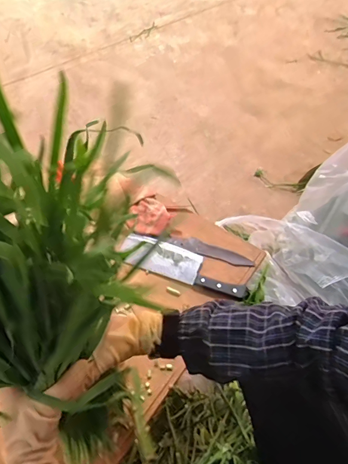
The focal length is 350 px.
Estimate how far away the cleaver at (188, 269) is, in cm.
70.7
